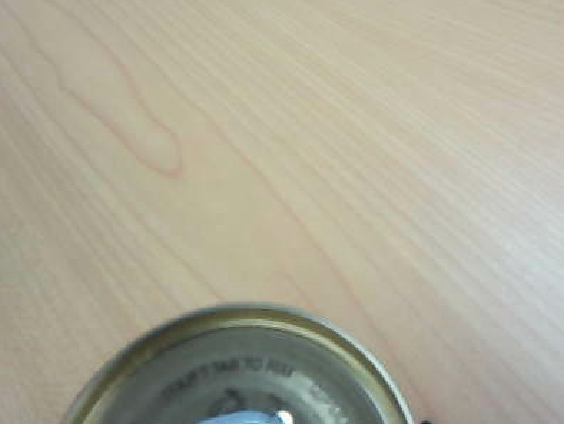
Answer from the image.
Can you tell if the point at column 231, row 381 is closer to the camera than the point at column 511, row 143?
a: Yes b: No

a

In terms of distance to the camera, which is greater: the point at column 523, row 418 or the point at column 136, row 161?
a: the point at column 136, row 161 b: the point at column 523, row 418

a

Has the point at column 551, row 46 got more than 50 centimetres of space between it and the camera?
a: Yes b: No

b

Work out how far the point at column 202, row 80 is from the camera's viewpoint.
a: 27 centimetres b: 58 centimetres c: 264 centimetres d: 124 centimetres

a

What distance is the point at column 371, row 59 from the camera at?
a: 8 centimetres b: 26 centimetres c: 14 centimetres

b

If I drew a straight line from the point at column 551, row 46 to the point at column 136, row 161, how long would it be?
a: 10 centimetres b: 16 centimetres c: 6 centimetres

b

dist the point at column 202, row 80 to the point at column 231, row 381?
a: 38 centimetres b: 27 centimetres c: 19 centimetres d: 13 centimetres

c

